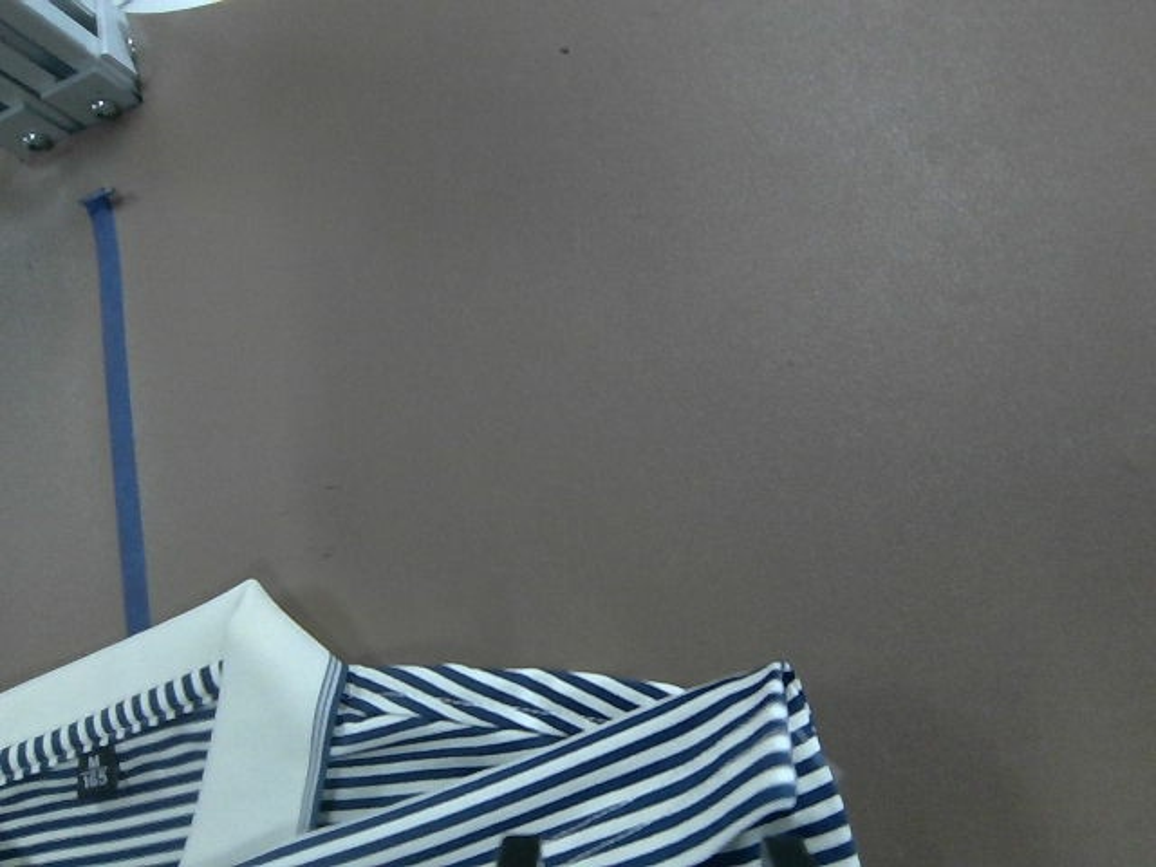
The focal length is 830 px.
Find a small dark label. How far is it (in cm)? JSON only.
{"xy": [98, 775], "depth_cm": 26.2}
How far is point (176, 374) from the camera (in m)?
0.290
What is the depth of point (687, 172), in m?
0.250
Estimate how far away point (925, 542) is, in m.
0.211
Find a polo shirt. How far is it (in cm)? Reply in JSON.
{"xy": [210, 741], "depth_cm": 25.4}
